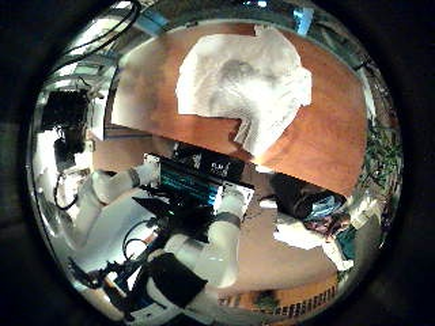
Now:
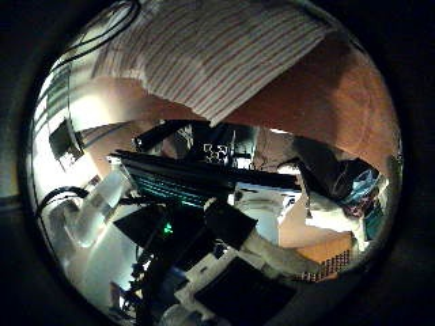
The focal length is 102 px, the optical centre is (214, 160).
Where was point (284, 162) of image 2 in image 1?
[264, 197]
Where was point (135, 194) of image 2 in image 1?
[153, 185]
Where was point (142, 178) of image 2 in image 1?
[169, 174]
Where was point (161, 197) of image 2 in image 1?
[175, 190]
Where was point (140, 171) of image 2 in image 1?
[171, 169]
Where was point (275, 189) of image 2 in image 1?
[239, 186]
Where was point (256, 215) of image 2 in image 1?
[230, 197]
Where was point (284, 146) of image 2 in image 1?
[265, 184]
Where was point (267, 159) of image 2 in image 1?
hidden
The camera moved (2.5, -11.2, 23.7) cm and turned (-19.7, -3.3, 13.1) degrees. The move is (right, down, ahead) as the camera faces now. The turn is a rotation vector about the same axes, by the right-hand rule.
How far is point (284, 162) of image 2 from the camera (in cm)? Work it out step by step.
Match in image 1: (264, 197)
Lens distortion: too large to triangulate
Depth ~ 80.9 cm
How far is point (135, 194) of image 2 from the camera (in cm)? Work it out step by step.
Match in image 1: (153, 185)
Lens distortion: too large to triangulate
Depth ~ 34.3 cm
